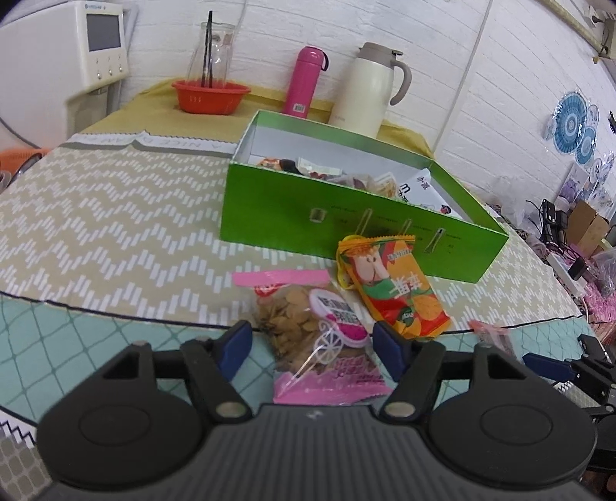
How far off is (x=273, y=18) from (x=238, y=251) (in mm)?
668

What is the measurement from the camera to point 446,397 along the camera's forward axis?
166 mm

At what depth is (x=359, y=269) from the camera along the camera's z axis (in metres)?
0.212

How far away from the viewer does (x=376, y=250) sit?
8.69 inches

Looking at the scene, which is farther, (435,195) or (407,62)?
(407,62)

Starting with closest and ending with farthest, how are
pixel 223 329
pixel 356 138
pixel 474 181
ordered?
pixel 223 329 < pixel 356 138 < pixel 474 181

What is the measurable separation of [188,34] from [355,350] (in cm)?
79.2

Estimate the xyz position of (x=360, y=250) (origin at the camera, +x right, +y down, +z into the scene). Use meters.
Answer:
(0.033, -0.005, 0.217)

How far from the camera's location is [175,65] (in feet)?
1.818

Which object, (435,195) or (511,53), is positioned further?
(511,53)

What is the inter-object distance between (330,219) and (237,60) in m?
0.634

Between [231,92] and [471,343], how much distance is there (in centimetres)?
58.6

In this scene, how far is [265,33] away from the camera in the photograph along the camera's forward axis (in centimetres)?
55.4

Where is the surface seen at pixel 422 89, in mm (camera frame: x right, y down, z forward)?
(313, -498, 710)

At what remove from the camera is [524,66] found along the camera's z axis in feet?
2.125

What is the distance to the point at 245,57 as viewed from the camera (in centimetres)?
58.7

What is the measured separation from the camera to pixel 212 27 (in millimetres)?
419

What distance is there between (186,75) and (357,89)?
15.68 inches

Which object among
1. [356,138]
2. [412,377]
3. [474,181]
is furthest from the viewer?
[474,181]

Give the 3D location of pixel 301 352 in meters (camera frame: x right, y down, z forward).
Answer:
(-0.007, 0.045, 0.130)

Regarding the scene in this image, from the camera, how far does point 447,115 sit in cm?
77.0

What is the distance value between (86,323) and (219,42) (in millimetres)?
597
